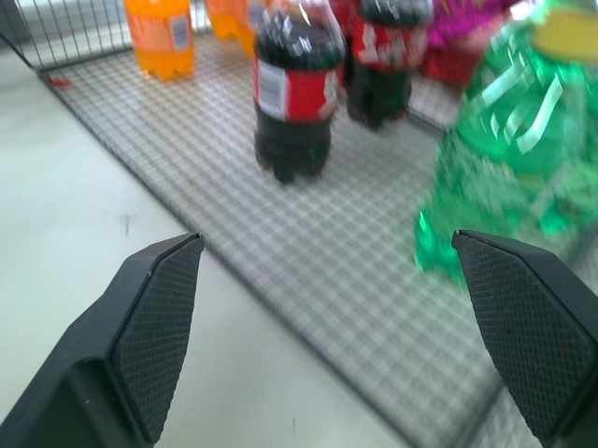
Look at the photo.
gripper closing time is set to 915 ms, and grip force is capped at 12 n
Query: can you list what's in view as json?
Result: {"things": ["two dark gripper fingers", "dark soda bottles with red labels", "shiny green plastic bottle or bottles", "orange drink bottles", "grey mesh surface", "pale smooth surface", "wire mesh side", "shiny purple item in the back"]}
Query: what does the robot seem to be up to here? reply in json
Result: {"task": "reaching toward drinks on a mesh surface, maybe to pick one up"}
Query: So how far away from us is the surface at (186,290) in this picture, in mm?
Result: 88 mm.
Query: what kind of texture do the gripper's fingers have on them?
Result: fine dotted or mesh-like grid
Query: hey which is further back, the surface at (476,197) or the surface at (468,18)
Result: The surface at (468,18).
Query: Which lies at a shorter distance from the camera: the surface at (368,378) or the surface at (140,266)?
Result: The surface at (140,266).
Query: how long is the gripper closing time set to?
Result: the gripper closing time is set to 915 ms.
Query: How far off is the spot near (505,177) from whoever took this picture, in mm?
Result: 180 mm.
